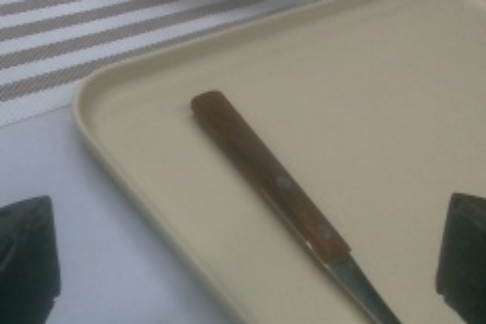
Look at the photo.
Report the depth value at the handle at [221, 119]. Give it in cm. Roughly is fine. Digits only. 21
